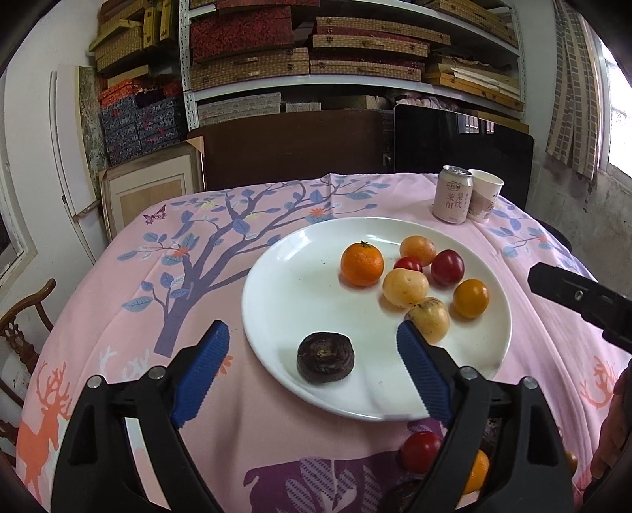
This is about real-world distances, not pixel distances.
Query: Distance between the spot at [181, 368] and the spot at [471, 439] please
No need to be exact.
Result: ~9 centimetres
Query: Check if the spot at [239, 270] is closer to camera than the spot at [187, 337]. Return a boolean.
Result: false
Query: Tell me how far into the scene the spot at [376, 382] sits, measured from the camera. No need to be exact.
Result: ~16 centimetres
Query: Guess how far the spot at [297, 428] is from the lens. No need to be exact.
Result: ~14 centimetres
